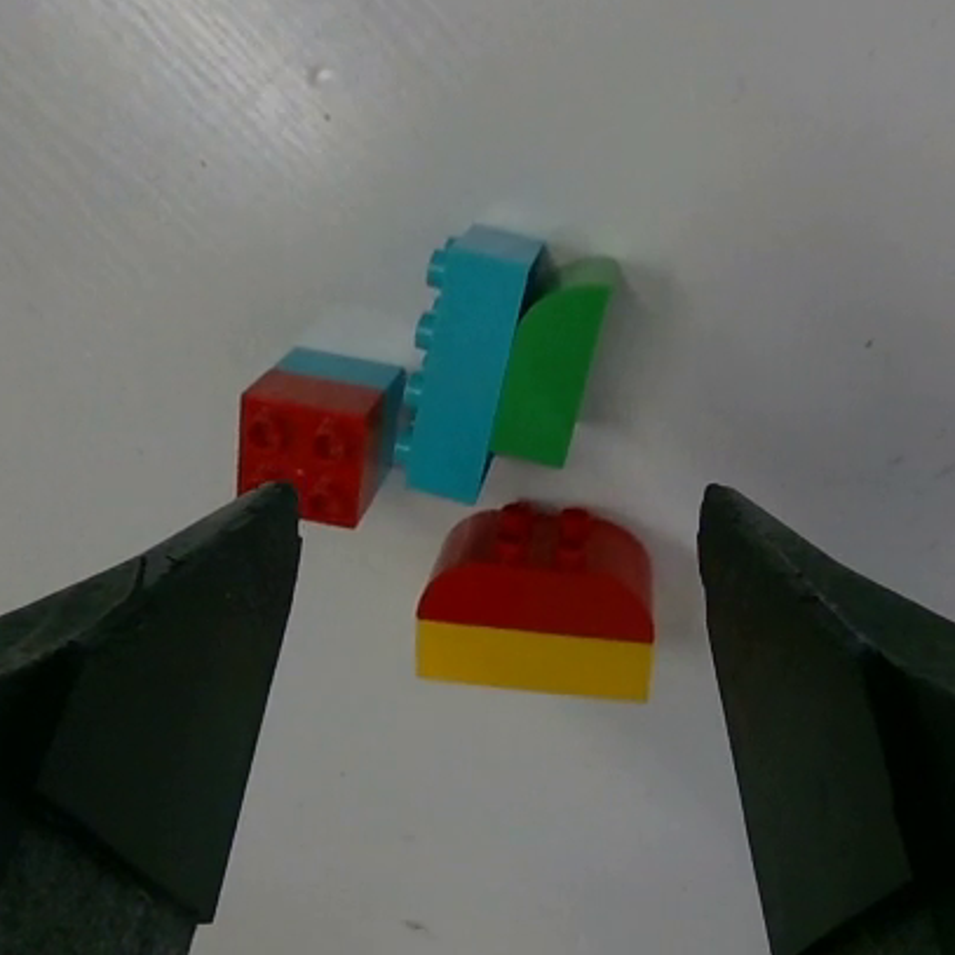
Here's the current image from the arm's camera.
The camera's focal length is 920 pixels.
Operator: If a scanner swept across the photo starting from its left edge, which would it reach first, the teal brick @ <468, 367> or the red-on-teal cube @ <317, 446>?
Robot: the red-on-teal cube
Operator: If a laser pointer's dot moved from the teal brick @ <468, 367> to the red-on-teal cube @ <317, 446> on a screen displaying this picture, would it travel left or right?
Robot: left
